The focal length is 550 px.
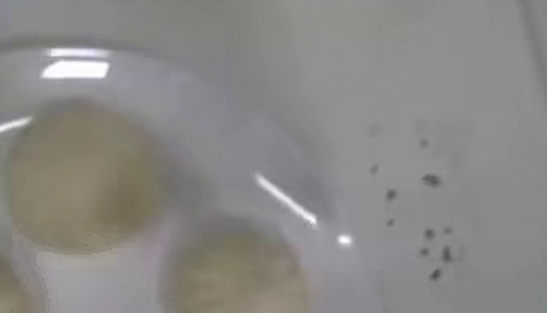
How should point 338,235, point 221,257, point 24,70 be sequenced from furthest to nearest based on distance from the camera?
1. point 338,235
2. point 221,257
3. point 24,70

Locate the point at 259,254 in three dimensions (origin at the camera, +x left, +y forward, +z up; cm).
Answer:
(0.9, 32.9, -5.9)

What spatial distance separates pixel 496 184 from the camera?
44.3 centimetres

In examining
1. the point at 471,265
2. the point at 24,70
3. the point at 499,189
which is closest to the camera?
the point at 24,70

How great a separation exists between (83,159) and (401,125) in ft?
0.76

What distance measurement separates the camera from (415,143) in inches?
16.43

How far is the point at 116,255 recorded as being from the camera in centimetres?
29.5

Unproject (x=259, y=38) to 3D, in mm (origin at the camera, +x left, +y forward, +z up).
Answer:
(11, 390, 80)

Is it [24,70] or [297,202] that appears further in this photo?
[297,202]

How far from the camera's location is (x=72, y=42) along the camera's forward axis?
0.33 meters

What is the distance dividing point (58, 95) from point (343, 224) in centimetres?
18.9

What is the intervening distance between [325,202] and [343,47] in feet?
0.43

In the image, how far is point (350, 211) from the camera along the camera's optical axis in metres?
0.37

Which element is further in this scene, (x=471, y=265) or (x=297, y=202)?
(x=471, y=265)

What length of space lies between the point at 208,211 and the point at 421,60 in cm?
22.7

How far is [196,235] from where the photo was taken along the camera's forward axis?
12.49 inches

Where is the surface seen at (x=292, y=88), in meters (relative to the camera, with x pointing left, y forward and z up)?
(-0.012, 0.387, 0.046)

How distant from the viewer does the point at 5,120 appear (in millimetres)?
283

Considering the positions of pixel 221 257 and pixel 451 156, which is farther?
pixel 451 156

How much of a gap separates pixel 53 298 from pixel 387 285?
0.689ft

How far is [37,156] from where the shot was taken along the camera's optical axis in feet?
0.95

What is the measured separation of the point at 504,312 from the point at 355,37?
0.23 meters

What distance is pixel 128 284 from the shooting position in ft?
0.96
